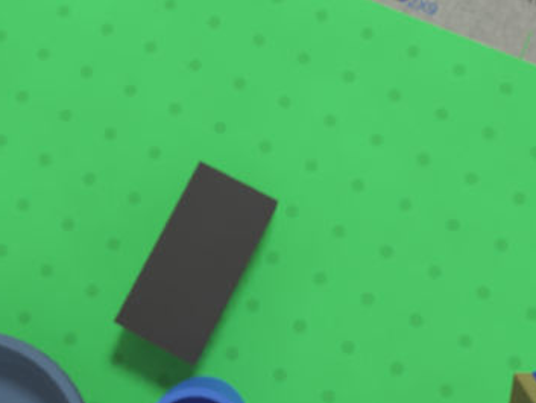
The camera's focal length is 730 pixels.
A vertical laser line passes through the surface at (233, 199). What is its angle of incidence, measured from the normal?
0°
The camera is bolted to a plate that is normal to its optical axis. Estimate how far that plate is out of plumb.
82°
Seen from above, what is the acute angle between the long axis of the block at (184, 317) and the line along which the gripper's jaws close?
64°
